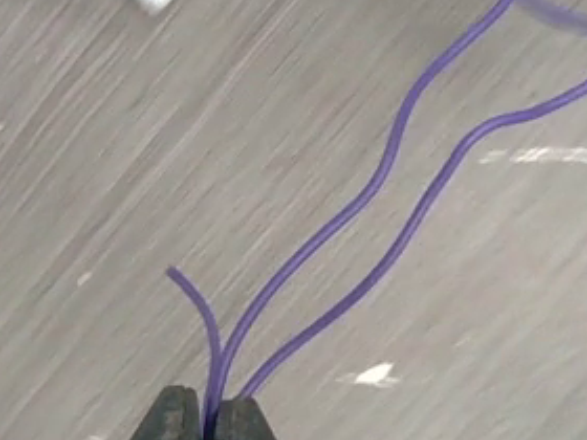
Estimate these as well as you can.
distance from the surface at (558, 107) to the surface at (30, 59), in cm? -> 21.6 centimeters
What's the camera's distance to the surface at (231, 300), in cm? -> The surface at (231, 300) sits about 37.5 centimeters away.
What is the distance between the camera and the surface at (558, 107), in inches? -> About 14.6 inches from the camera.
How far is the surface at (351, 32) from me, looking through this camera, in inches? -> Estimated at 14.8 inches.
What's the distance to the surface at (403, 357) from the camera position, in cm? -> Somewhere near 37.2 centimeters.
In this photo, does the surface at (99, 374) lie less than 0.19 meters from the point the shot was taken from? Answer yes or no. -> no
